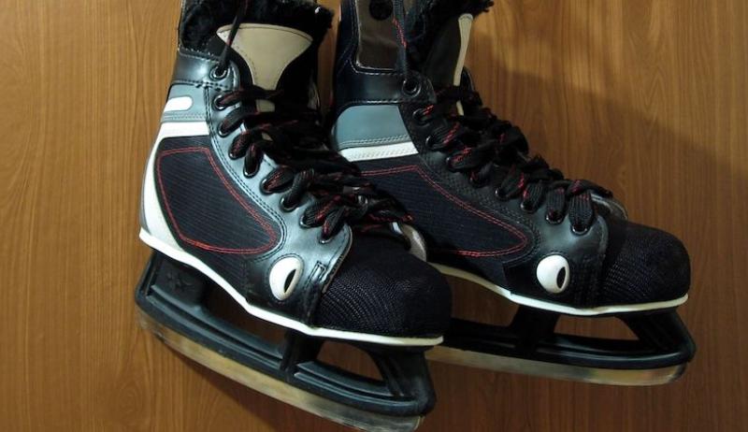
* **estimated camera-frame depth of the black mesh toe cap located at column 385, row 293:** 68.6 cm
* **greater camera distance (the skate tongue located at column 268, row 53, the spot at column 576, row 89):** the spot at column 576, row 89
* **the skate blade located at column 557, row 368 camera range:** 81.0 cm
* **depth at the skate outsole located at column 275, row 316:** 71.1 cm
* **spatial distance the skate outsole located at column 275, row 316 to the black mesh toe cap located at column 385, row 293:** 8.9 cm
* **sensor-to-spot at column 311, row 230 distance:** 71.4 cm
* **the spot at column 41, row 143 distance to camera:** 85.9 cm
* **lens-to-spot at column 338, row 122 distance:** 83.2 cm
